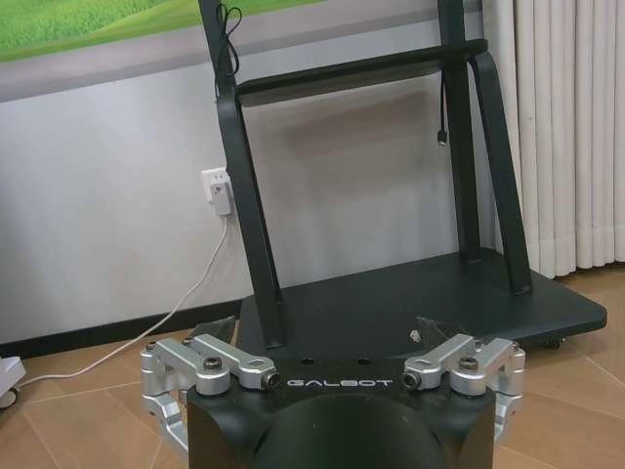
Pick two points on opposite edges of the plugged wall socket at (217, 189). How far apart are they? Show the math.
Real span ≈ 12.3 cm
Endpoints: (214, 169), (223, 215)
Span in pixels = √((223 - 214)² + (215 - 169)²) = 47 px
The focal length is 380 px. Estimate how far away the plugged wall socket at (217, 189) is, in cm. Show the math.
Distance from the camera = focal length · real span / span in pixels = 380 · 12.3 / 47 = 99.4 cm
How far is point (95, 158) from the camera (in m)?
0.983
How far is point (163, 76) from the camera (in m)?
0.942
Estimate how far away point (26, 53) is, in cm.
91.0
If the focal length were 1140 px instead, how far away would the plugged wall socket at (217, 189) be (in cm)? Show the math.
Distance from the camera = focal length · real span / span in pixels = 1140 · 12.3 / 47 = 298.3 cm
